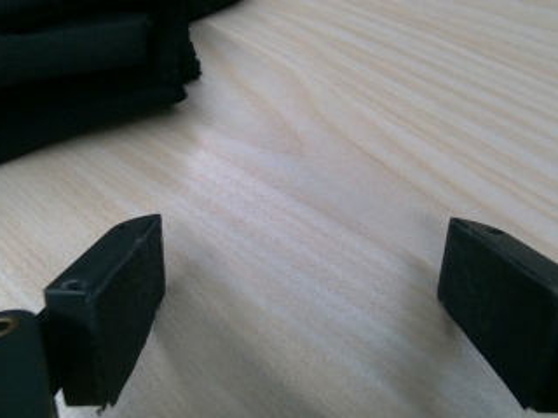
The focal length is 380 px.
the depth at the point located at (7, 60)? Answer in mm. A rough figure will do. Answer in JSON.
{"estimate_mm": 107}

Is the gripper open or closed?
Open

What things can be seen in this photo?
A black cloth, a light wood-grain table surface and the two black fingers of a gripper.

is the surface at (173, 347) closer than 50 millimetres to the camera
Answer in JSON.
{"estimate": false}

Work out how far the surface at (504, 53) is from the camera's viewpoint. Answer in mm. A rough figure will do. Answer in JSON.
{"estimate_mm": 152}

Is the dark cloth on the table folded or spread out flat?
Folded

I'd like to know which is nearer the camera: the surface at (473, 79) or the surface at (307, 197). Answer in JSON.
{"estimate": "surface at (307, 197)"}

